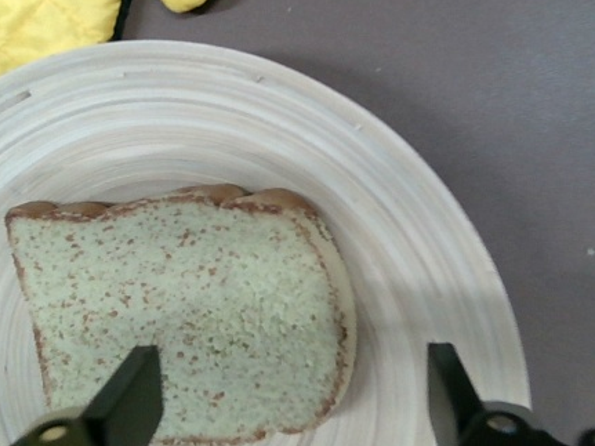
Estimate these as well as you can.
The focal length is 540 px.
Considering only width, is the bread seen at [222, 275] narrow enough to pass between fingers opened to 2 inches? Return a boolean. False
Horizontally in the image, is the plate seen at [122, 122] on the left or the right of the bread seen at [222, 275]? Left
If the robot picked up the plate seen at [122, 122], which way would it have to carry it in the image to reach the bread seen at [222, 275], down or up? Down
